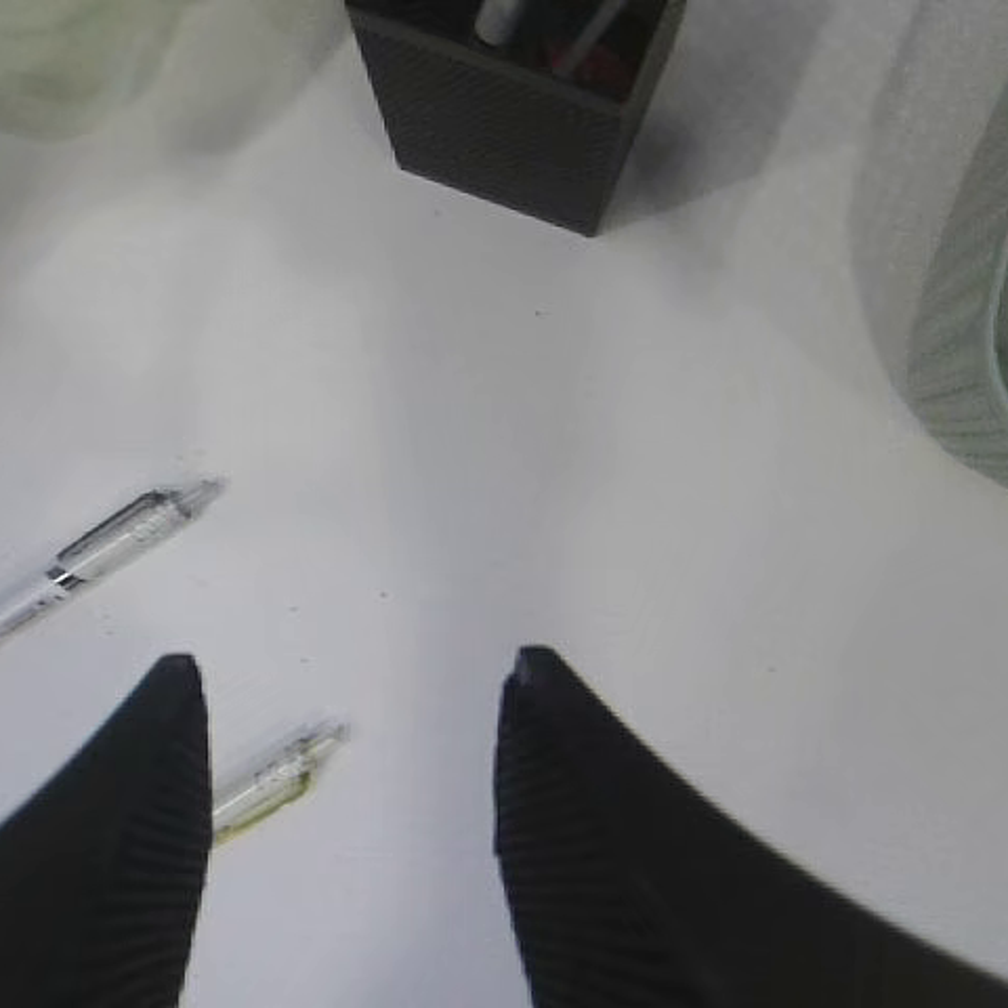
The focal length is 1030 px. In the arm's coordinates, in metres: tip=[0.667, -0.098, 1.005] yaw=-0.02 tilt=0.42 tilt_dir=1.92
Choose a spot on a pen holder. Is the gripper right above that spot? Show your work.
Pen holder: pixel (484, 120)
Going straight down, the gripper lands at: (437, 515)
Offset right in the picture ≈ 0.016 m
Offset up in the picture ≈ 0.111 m
Picture right, in the arm's axes = (cos(yaw), sin(yaw)) = (cos(-0.02), sin(-0.02)) = (1.000, -0.020)
Picture up, in the arm's axes = (-sin(yaw), cos(yaw)) = (0.020, 1.000)
Move = offset right × picture right + offset up × picture up = 0.016 × (1.000, -0.020) + 0.111 × (0.020, 1.000) = (0.018, 0.111) m
New position = tip + move = (0.667, -0.098) + (0.018, 0.111) = (0.685, 0.013) m
Distance to move = √(0.018² + 0.111²) = 0.112 m
Lined up (within 0.02 m)? 0.112 ≥ 0.02, so no
